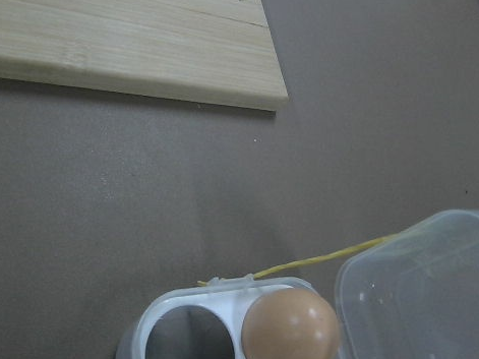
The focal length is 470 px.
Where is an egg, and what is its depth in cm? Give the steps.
Pixel: (291, 328)
Edges: (241, 336), (338, 336)
Apparent size = 338 - 241 = 97 px
True size ~ 4.2 cm
Distance = focal length * true size / apparent size = 470 * 4.2 / 97 = 20.4 cm
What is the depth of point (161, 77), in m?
0.28
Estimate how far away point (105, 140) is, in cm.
26.0
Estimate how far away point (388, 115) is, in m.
0.40
